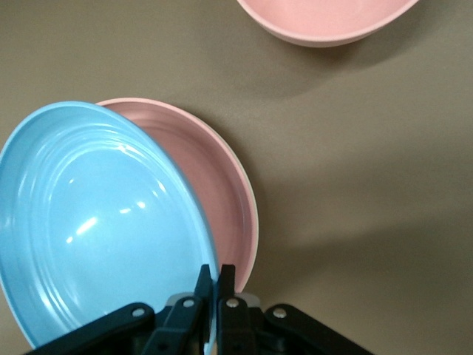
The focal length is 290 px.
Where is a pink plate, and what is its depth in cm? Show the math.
Location: (222, 192)
Edge pixels: (143, 98), (256, 250)
Size in pixels = √((256 - 143)² + (250 - 98)²) = 189 px
Physical size ≈ 14.5 cm
Distance from the camera = focal length · physical size / size in pixels = 290 · 14.5 / 189 = 22.2 cm
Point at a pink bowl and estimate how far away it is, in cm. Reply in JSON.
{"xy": [325, 18], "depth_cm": 20.7}
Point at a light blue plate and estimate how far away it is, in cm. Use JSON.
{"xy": [97, 222], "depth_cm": 17.5}
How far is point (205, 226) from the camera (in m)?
0.145
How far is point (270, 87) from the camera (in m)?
0.230
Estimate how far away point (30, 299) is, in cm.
18.1
